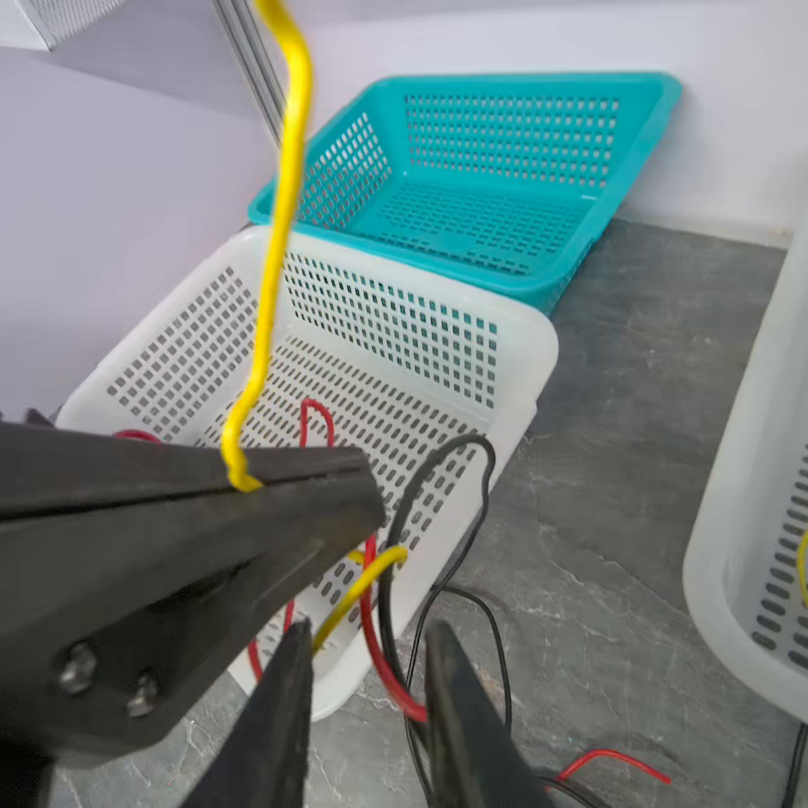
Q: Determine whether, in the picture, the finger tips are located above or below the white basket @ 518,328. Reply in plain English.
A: In the picture, the finger tips are below the white basket @ 518,328.
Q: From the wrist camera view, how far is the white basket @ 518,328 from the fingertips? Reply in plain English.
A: Around 24.5 centimeters, I'd say.
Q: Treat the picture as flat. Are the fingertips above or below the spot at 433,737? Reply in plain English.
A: In the picture, the fingertips are above the spot at 433,737.
